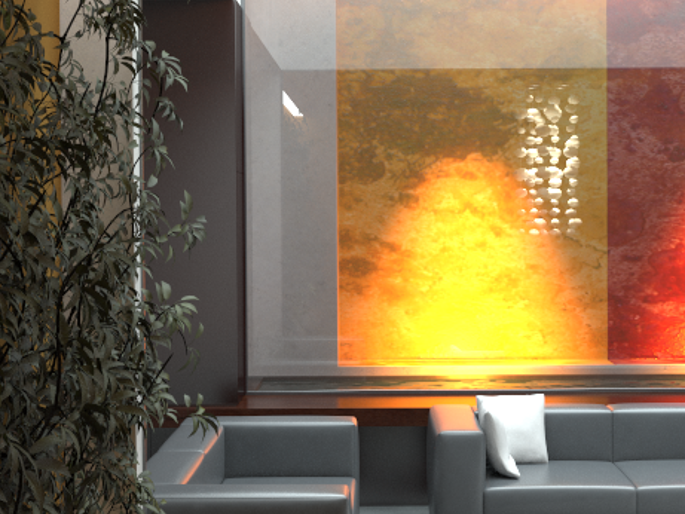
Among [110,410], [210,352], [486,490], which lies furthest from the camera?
[210,352]

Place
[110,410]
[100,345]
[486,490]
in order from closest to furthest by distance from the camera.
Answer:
1. [110,410]
2. [100,345]
3. [486,490]

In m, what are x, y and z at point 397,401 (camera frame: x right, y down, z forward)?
(0.33, 0.87, 7.93)

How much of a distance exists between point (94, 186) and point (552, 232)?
455 centimetres

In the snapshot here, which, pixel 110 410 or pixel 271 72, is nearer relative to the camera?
pixel 110 410

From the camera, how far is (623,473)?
22.5ft

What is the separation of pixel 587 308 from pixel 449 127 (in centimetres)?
143

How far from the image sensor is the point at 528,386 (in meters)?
8.25

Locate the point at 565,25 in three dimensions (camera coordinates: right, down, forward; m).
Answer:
(1.39, -1.44, 8.16)

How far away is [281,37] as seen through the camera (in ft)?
26.9

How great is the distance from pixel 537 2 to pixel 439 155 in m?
1.13

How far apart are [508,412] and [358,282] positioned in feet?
5.21

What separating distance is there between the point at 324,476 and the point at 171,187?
2.03 m

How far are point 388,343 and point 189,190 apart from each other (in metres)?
1.59

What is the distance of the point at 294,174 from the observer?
8.24 meters

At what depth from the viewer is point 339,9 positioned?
8.19m

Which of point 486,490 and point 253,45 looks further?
point 253,45

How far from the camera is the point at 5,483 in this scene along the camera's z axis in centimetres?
287

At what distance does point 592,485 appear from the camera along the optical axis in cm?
652

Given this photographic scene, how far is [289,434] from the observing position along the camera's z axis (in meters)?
6.82

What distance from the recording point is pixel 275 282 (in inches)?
326

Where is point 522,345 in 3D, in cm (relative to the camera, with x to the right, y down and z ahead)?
(113, 55, 824)

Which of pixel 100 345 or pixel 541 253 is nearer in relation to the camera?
pixel 100 345
